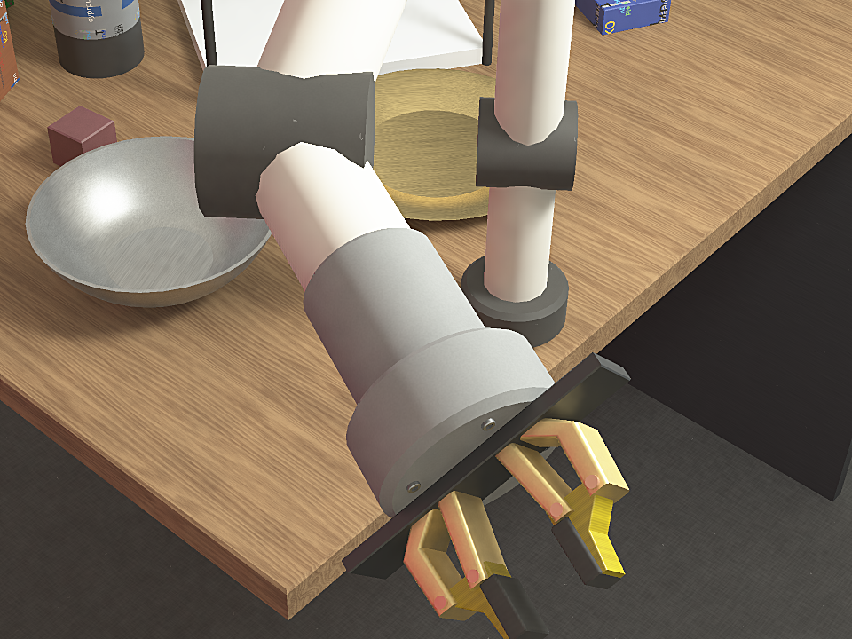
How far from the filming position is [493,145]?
0.999 m

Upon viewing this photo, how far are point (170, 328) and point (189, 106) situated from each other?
0.283m

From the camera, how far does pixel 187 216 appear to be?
1201 mm

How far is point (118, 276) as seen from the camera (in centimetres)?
115.2

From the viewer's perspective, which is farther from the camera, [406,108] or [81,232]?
[406,108]

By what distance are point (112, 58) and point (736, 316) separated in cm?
87.3

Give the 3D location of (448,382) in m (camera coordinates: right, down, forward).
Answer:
(0.007, 0.020, 0.503)

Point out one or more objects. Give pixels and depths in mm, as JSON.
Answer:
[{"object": "bowl", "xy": [138, 226], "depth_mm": 1194}]

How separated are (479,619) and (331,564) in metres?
0.847

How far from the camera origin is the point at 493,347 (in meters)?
0.514

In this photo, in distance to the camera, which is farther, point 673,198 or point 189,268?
point 673,198

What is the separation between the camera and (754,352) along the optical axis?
1888mm

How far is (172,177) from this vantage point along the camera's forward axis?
1.206 metres

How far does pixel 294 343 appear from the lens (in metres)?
1.107

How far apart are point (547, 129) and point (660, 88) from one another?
15.64 inches

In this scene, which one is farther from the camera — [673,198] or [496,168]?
[673,198]

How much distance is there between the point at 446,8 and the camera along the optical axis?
4.658 feet

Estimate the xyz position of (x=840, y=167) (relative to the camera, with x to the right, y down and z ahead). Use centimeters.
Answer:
(44.7, -16.4, 165.7)
